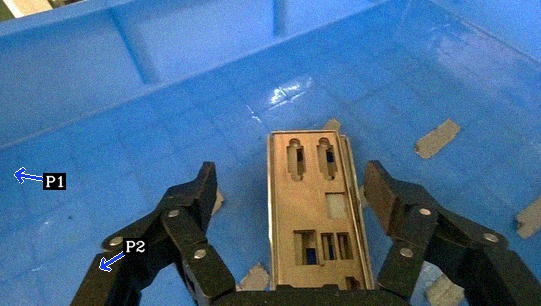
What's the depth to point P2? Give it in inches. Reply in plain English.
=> It's 3.4 inches away.
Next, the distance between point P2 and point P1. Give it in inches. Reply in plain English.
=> Around 7.8 inches, point to point.
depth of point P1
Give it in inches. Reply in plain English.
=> 8.6 inches from the camera.
